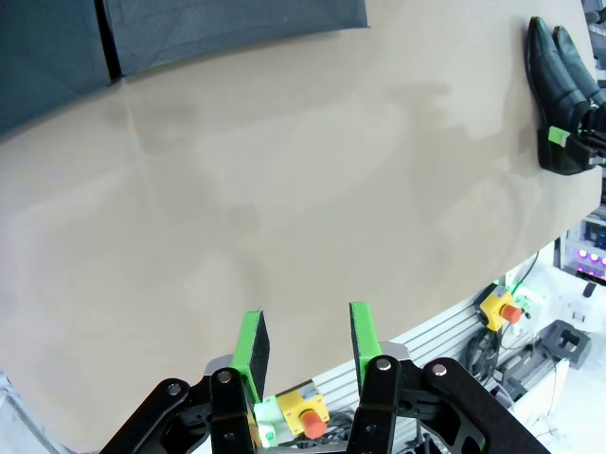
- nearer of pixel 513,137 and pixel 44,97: pixel 44,97
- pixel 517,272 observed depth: 72.8 centimeters
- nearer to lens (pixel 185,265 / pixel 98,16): pixel 98,16
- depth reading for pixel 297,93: 32.5 centimeters
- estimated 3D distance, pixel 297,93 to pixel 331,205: 12.5 centimeters
